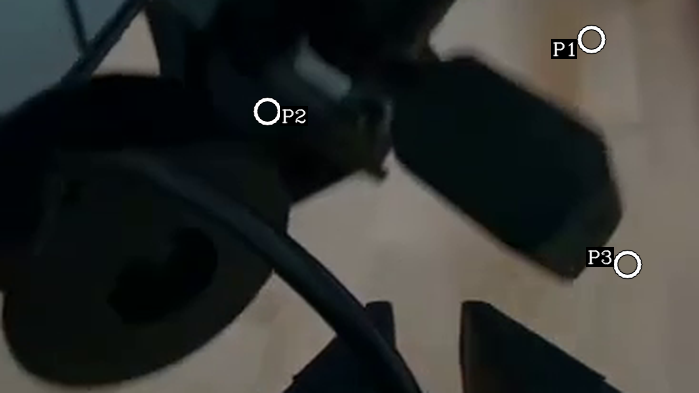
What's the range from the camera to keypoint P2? 15.6 centimeters
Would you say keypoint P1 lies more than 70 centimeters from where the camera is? no
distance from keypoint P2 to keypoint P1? 43.9 centimeters
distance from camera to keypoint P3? 37.0 centimeters
